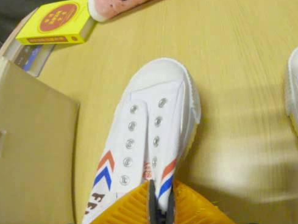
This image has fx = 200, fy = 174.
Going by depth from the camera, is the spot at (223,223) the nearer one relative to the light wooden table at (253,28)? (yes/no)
yes
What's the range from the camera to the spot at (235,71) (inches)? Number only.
9
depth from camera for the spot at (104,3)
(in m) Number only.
0.37
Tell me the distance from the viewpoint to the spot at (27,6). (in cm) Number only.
64
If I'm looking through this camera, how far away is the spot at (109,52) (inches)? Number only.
15
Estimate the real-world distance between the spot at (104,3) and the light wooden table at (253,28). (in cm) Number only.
32
